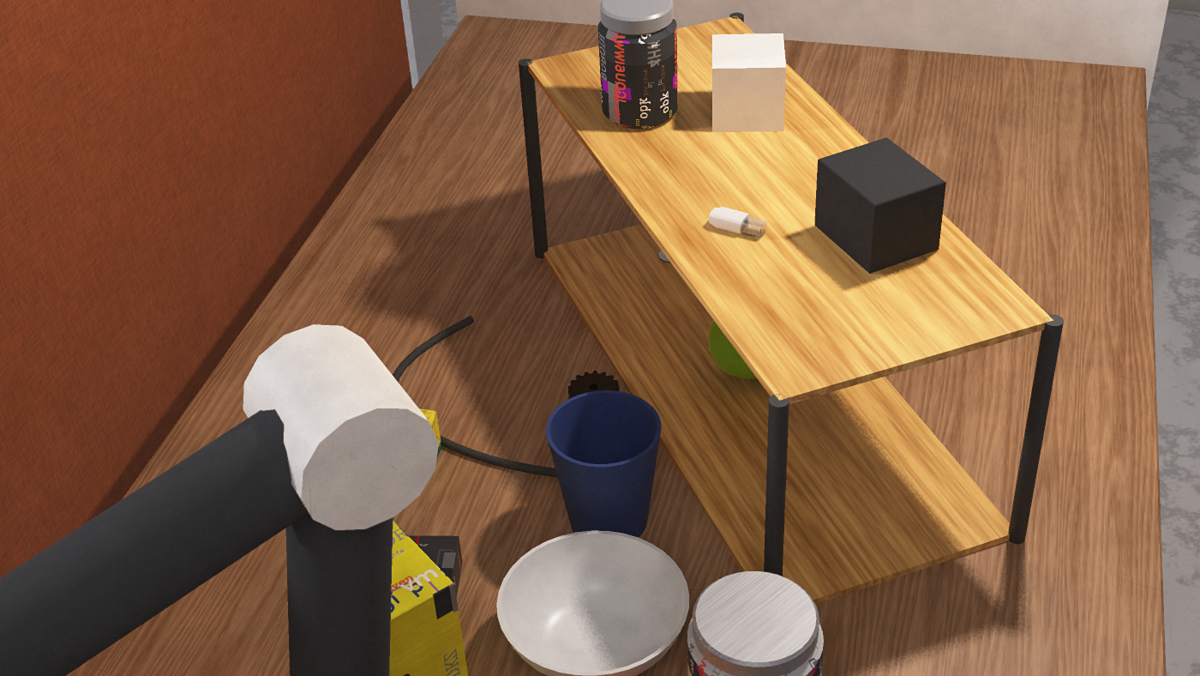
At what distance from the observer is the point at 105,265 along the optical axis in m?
1.337

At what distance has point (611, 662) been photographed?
3.519ft

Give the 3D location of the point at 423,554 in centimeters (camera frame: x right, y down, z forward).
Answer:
(-11.4, 14.0, 99.4)

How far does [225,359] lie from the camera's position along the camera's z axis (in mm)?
1370

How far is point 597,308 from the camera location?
139.4cm

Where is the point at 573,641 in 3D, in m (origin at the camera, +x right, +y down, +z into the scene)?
(-0.019, 0.214, 1.089)

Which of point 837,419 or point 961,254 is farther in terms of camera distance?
point 837,419

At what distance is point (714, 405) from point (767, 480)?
26.8cm

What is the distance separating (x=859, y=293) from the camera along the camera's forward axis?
1061mm

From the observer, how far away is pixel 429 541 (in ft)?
3.733

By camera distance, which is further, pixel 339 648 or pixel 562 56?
pixel 562 56

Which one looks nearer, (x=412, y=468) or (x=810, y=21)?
(x=412, y=468)

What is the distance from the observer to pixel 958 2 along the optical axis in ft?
5.632

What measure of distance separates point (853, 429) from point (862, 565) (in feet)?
0.496

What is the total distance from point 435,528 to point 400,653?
0.223 metres

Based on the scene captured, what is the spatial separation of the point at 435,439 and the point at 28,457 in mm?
630

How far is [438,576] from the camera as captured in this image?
0.979 metres
